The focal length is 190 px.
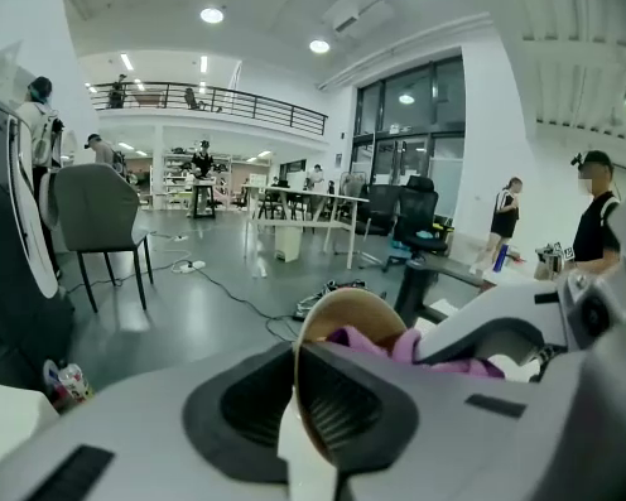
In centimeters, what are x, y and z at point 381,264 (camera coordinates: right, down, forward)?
(79.6, 16.0, 215.3)

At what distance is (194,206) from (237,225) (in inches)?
40.87

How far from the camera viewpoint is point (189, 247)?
5.807 ft

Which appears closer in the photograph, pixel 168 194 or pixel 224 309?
pixel 224 309

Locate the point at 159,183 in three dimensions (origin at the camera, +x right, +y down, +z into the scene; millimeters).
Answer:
(-3508, -1562, 3419)

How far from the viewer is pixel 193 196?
10.131ft

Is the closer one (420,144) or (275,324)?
(275,324)

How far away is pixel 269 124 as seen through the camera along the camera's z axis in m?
4.434

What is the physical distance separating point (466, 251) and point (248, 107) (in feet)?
19.449

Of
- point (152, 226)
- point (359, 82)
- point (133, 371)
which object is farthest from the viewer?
point (359, 82)

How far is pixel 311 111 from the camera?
498.2 centimetres

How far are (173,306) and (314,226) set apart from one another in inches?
52.48

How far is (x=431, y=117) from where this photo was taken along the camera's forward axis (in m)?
3.333

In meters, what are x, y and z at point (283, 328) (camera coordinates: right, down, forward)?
(-0.152, 0.417, 0.955)

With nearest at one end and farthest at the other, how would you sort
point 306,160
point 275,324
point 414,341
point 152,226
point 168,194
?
point 414,341
point 275,324
point 152,226
point 168,194
point 306,160

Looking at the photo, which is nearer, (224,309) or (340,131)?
(224,309)

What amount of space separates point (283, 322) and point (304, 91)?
651.9 centimetres

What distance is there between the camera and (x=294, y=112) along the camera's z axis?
15.822 feet

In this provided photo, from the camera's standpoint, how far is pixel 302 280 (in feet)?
4.974

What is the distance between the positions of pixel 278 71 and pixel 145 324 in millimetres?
6584

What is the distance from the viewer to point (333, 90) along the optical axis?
502.8cm

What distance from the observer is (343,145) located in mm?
5042
